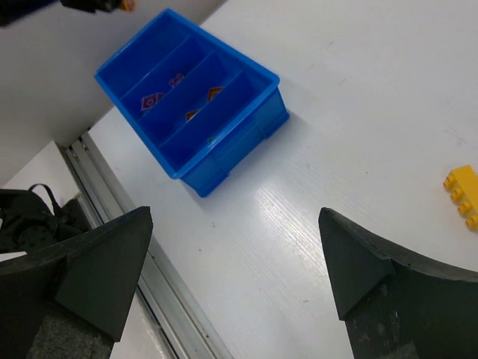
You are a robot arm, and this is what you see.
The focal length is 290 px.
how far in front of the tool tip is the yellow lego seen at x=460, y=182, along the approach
~11.6 cm
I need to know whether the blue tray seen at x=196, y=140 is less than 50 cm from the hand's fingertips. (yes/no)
yes
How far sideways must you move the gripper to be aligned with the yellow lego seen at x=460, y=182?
right by 23.5 cm
